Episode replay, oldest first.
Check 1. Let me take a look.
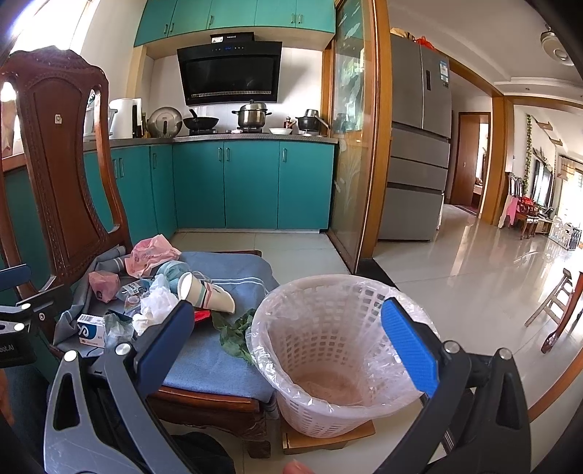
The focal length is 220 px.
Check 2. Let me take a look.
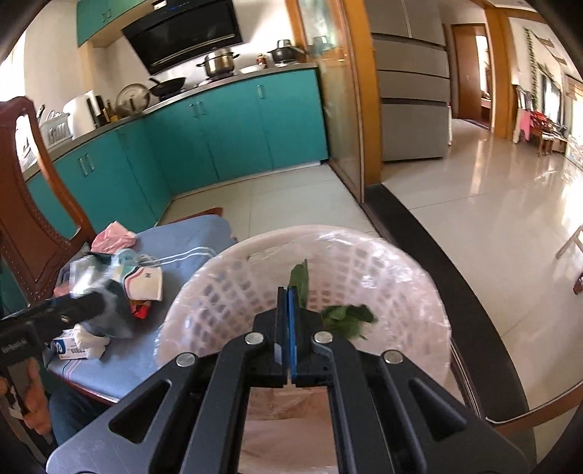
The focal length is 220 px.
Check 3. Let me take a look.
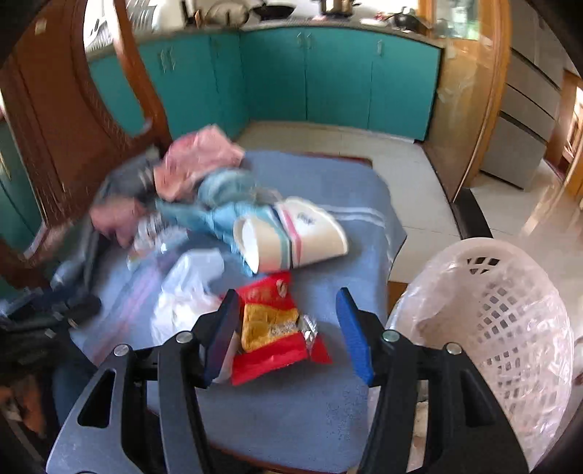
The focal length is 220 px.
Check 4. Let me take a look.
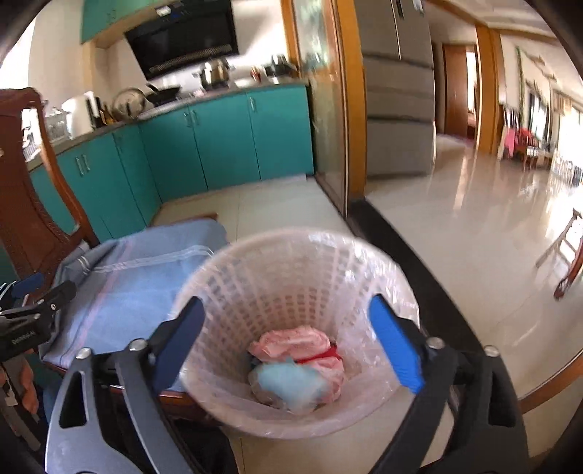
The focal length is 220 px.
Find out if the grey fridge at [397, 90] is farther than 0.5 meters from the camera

Yes

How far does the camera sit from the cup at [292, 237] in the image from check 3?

0.19 meters

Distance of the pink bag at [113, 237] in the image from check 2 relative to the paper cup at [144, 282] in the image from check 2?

0.24 meters

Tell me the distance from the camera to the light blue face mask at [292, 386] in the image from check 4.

0.28 meters

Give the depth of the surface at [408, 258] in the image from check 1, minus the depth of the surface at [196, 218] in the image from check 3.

1.33 meters

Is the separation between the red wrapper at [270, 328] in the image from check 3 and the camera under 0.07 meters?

No

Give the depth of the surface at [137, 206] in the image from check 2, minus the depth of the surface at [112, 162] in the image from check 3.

0.87 meters

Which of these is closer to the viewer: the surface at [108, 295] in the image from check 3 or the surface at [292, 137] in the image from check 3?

The surface at [108, 295] in the image from check 3

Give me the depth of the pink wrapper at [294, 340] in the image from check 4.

0.34 meters

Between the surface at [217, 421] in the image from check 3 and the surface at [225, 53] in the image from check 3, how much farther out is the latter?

0.81 meters

